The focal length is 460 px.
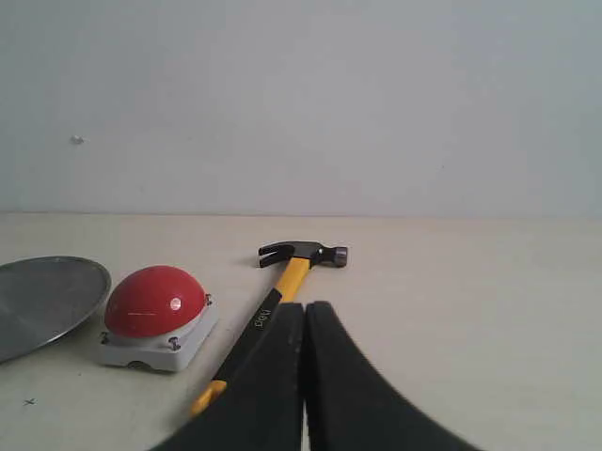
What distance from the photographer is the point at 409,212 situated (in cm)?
63.4

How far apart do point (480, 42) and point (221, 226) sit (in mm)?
379

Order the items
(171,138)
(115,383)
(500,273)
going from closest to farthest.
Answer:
(115,383)
(500,273)
(171,138)

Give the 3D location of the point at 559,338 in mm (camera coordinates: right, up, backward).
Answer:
(210, -107, -378)

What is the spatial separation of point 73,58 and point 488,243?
1.760 feet

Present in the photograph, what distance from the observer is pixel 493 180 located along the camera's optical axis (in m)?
0.60

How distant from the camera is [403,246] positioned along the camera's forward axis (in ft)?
1.76

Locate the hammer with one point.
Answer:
(283, 291)

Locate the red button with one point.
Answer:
(154, 301)

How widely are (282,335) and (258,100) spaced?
0.50 m

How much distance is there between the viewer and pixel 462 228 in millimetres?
586

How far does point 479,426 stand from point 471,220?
0.36 meters

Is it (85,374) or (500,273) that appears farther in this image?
(500,273)

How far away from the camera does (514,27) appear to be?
509 millimetres

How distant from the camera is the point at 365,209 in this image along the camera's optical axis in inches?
25.00

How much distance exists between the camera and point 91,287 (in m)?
0.44

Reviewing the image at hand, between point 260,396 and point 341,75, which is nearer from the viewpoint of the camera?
point 260,396

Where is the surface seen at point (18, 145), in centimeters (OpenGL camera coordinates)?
(-37.2, 8.1, -61.8)

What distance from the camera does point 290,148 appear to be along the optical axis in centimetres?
59.7
